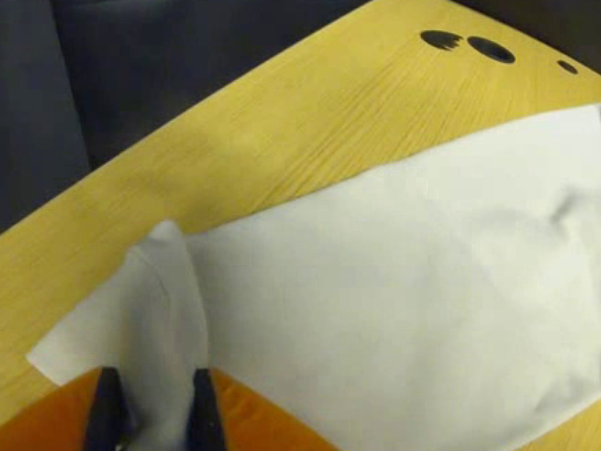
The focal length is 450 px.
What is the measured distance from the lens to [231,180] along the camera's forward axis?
24.0 centimetres

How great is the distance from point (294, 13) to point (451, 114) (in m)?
0.33

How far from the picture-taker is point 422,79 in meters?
0.35

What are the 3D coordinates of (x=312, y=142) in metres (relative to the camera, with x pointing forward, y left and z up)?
(0.273, -0.009, 0.058)

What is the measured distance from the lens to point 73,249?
0.627 feet

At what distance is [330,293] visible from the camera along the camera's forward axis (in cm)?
19.4

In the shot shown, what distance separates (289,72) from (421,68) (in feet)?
0.41

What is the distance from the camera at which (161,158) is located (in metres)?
0.24

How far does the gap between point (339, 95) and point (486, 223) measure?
14.9cm

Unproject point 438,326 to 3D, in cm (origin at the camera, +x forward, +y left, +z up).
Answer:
(19.3, -6.6, -5.2)

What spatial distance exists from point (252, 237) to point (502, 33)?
1.509 ft

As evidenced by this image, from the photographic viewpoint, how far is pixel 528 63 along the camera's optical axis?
1.367ft

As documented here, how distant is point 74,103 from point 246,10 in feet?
0.89

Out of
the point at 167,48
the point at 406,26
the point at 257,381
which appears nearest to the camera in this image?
the point at 257,381

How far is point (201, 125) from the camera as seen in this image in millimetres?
271

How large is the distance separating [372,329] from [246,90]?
0.690 ft

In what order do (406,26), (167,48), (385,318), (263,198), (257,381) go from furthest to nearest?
(167,48)
(406,26)
(263,198)
(385,318)
(257,381)

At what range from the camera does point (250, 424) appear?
10.8cm

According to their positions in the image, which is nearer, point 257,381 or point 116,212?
point 257,381

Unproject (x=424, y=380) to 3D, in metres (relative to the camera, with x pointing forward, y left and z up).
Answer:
(0.175, -0.057, -0.073)

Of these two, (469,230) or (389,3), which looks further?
(389,3)

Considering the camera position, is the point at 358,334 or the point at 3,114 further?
the point at 3,114

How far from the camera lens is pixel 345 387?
166 millimetres
